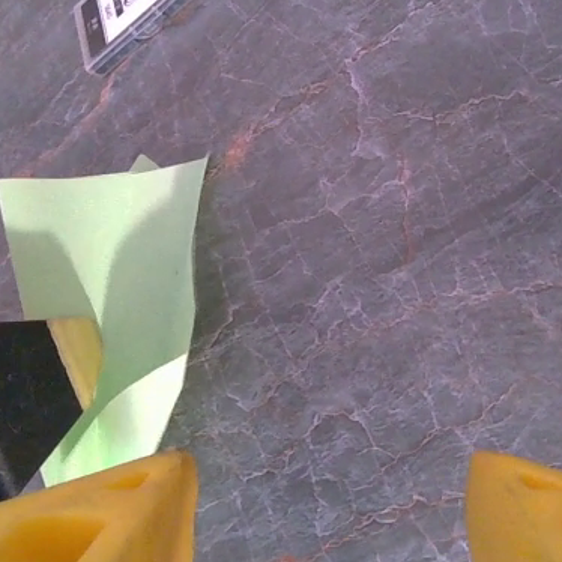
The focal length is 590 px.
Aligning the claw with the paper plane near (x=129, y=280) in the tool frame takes 9.2 cm left and 5.3 cm down.
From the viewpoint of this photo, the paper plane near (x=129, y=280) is 26.7 cm away.
